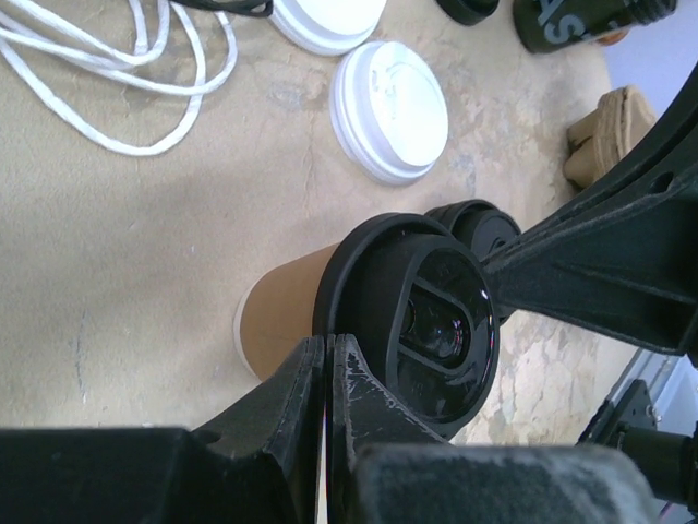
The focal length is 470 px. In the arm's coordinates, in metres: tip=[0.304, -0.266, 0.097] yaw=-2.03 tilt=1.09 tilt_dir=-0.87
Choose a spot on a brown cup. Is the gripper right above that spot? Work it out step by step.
Brown cup: pixel (273, 321)
Going straight down, the gripper lands at: (213, 337)
Error right in the picture ≈ 0.009 m
Error up in the picture ≈ 0.008 m
Picture right, in the arm's axes = (cos(yaw), sin(yaw)) = (cos(-2.03), sin(-2.03)) = (-0.443, -0.896)
Picture up, in the arm's axes = (-sin(yaw), cos(yaw)) = (0.896, -0.443)
Move = error right * picture right + error up * picture up = 0.009 * (-0.443, -0.896) + 0.008 * (0.896, -0.443) = (0.003, -0.012) m
New position = tip + move = (0.304, -0.266) + (0.003, -0.012) = (0.307, -0.278) m
Length of the move = sqrt(0.003^2 + (-0.012)^2) = 0.012 m
Lined up (within 0.02 m)? 0.012 < 0.02, so yes
